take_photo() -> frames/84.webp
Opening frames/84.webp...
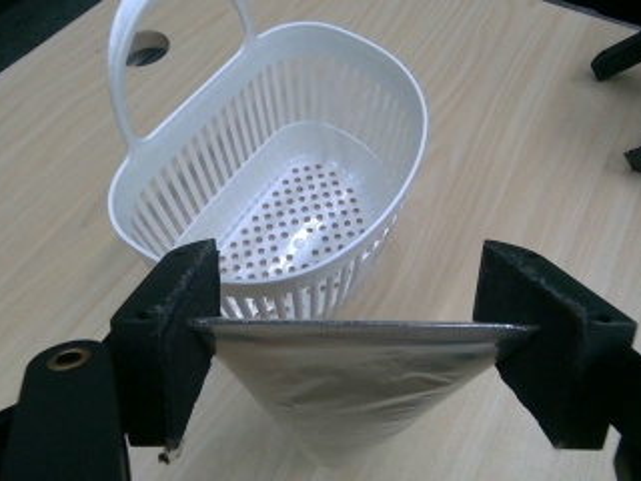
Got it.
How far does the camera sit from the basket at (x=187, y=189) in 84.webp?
about 23.8 centimeters
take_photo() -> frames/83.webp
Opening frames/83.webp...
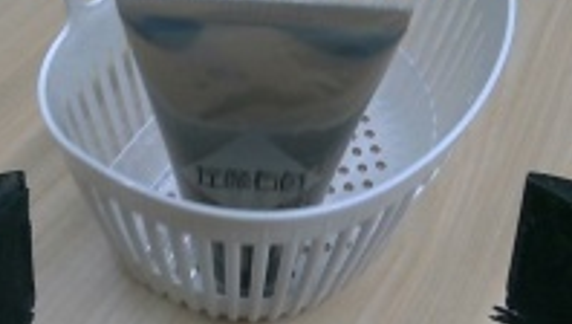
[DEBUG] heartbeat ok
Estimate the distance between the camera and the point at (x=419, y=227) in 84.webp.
about 29.4 centimeters
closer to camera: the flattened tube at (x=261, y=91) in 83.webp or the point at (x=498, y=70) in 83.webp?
the flattened tube at (x=261, y=91) in 83.webp
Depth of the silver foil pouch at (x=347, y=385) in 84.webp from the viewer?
about 8.1 centimeters
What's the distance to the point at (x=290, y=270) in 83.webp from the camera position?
about 19.2 centimeters
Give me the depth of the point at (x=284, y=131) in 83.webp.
about 16.0 centimeters
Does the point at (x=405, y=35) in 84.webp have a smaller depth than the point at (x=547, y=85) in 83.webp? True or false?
false
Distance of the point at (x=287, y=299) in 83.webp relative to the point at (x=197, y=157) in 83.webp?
about 7.3 centimeters
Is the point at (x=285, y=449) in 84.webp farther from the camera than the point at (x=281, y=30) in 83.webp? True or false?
true
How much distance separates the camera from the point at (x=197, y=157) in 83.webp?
about 17.3 centimeters
